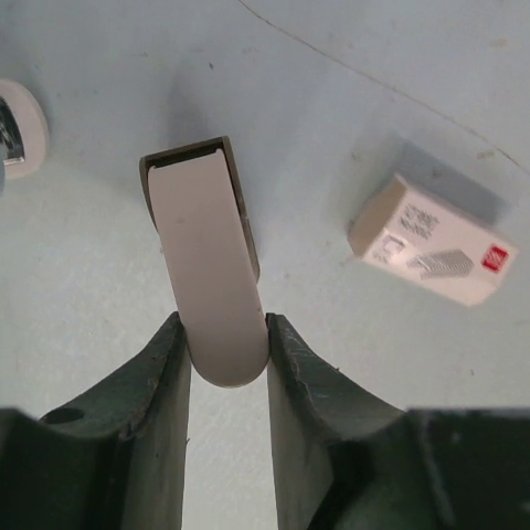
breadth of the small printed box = 1.2 inches
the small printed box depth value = 6.4 inches
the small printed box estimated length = 2.3 inches
